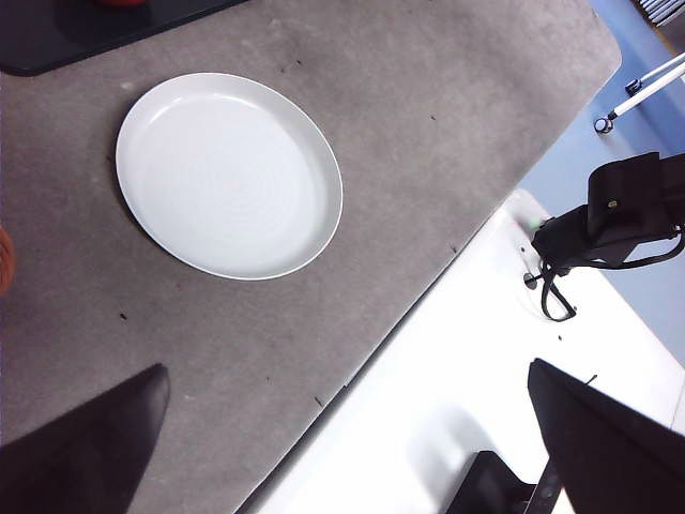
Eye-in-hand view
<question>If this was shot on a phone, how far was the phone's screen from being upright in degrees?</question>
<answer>56°</answer>
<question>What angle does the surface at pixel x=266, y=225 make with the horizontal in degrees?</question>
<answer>0°</answer>
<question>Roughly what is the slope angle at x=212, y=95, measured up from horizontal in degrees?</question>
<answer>27°</answer>
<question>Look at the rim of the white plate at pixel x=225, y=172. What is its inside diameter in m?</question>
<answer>0.17 metres</answer>
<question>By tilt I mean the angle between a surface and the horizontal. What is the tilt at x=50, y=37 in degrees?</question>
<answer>1°</answer>
